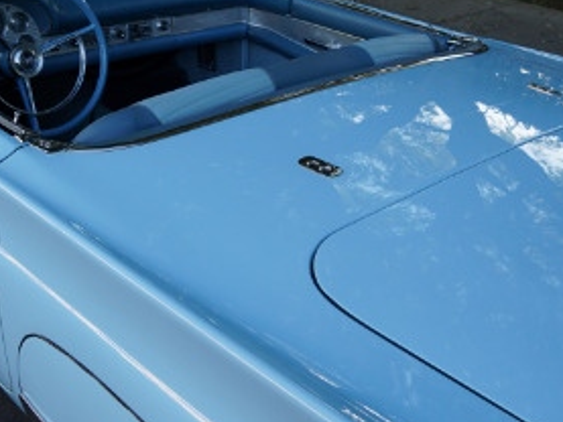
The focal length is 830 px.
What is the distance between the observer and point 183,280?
158cm

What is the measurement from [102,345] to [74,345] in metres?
0.12

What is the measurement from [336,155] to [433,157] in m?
0.22

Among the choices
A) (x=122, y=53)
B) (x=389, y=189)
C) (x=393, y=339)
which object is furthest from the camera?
(x=122, y=53)

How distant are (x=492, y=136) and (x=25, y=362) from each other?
4.11 ft

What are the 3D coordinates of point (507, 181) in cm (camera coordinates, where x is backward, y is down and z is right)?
(-189, -7, 49)

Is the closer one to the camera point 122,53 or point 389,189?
point 389,189

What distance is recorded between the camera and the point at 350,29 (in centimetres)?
301

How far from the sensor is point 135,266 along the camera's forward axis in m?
1.61

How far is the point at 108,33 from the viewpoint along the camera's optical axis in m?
3.00

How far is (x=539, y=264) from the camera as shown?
1.62 metres

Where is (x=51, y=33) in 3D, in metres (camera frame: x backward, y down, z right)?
(-2.84, -0.63, -0.81)

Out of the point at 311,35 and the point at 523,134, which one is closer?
the point at 523,134

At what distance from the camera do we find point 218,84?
221 centimetres

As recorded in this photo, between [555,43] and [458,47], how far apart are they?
3.41 metres

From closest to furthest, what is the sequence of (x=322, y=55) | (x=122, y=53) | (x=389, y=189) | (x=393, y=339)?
(x=393, y=339) → (x=389, y=189) → (x=322, y=55) → (x=122, y=53)

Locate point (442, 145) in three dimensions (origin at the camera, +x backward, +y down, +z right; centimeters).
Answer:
(-203, -16, 38)

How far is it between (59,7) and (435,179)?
161cm

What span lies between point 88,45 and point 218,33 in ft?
1.79

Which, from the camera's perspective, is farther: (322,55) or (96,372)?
(322,55)

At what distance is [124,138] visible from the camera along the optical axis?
2004 millimetres

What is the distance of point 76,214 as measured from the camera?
69.7 inches

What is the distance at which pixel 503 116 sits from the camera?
7.26 ft
